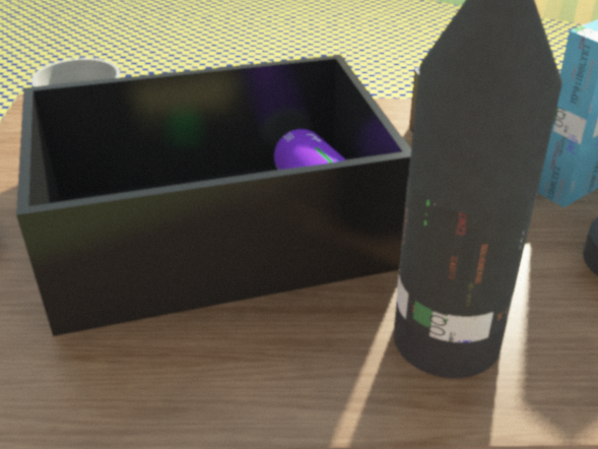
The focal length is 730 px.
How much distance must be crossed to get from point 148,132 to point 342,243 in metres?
0.237

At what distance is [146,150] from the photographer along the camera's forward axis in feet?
2.411

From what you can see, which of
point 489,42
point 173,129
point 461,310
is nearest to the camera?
point 489,42

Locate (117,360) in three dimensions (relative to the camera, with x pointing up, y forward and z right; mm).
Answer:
(-104, 572, -139)

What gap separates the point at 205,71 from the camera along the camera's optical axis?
2.304 feet

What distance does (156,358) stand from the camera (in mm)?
573

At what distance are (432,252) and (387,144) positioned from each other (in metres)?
0.158

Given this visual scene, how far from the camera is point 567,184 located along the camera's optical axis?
27.98 inches

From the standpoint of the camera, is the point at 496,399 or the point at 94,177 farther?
the point at 94,177

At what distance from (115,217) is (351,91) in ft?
0.878

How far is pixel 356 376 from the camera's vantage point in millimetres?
555

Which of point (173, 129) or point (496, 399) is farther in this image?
point (173, 129)

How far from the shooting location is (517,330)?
0.590 meters

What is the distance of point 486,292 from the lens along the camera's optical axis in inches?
19.64

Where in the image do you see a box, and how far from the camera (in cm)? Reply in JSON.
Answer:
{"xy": [596, 103], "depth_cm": 66.0}

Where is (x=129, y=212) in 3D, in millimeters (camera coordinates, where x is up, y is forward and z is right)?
(9, 544, -124)

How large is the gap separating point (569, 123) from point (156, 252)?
401mm

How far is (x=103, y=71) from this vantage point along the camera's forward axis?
0.761m
